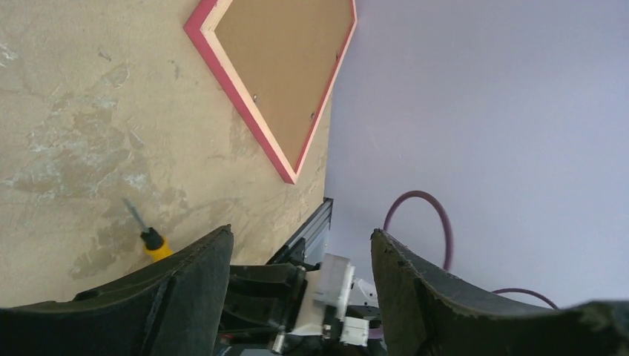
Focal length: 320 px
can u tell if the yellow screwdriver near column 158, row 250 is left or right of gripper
Left
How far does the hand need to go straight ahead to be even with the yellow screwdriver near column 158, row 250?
0.078 meters
